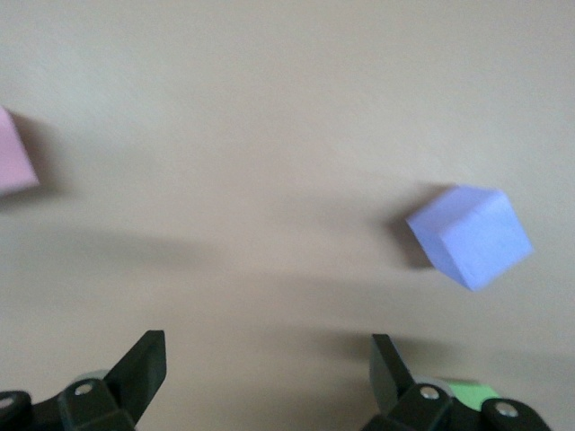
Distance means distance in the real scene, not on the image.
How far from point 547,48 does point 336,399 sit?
39.1 centimetres

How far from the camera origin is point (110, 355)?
1.054 feet

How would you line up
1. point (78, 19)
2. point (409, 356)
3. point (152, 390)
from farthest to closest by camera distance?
point (409, 356) > point (78, 19) > point (152, 390)

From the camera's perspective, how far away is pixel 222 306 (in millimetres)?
325

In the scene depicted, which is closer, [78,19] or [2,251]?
[78,19]

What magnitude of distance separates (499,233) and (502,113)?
123 millimetres

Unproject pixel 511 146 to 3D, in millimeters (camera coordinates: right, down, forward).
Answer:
(211, -69, 329)

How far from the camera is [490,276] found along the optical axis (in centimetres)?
28.3

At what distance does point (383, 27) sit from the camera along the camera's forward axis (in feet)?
0.97

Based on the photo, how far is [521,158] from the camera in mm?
332

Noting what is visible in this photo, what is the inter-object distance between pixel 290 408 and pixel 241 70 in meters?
0.33

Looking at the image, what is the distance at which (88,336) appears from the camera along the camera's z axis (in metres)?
0.32

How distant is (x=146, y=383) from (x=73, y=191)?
22.3 cm

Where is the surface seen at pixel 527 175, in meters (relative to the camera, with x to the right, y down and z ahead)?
(0.231, -0.043, 0.336)

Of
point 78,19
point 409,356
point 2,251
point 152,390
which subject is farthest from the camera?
point 409,356

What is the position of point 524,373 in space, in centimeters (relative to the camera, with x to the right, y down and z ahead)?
(25.6, 17.0, 37.8)

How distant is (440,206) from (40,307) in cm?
36.8

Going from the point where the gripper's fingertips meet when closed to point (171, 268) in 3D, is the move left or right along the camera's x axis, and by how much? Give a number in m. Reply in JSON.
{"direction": "left", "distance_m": 0.097}

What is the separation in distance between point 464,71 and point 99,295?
386mm

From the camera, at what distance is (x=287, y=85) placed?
29.6cm

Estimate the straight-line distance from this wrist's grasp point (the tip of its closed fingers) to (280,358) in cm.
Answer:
19.2

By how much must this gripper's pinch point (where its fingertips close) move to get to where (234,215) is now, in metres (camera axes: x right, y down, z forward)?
(-0.039, -0.065, 0.147)

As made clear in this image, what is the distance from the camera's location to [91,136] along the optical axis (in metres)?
0.28

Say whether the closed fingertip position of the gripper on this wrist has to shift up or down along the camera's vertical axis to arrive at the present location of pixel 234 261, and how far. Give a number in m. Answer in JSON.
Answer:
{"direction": "up", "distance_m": 0.024}

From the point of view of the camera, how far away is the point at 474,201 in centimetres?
28.2

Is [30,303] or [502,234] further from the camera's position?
[30,303]

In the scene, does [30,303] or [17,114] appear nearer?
[17,114]
